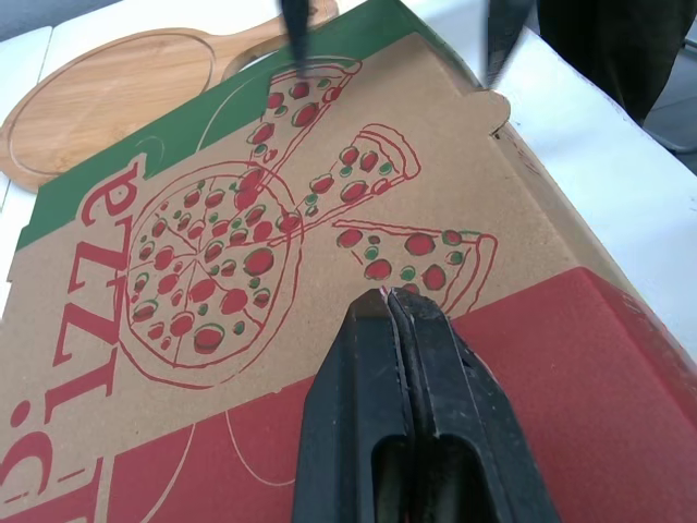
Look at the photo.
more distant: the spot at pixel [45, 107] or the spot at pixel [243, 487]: The spot at pixel [45, 107]
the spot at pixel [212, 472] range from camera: 0.106 m
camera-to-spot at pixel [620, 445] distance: 0.077 m
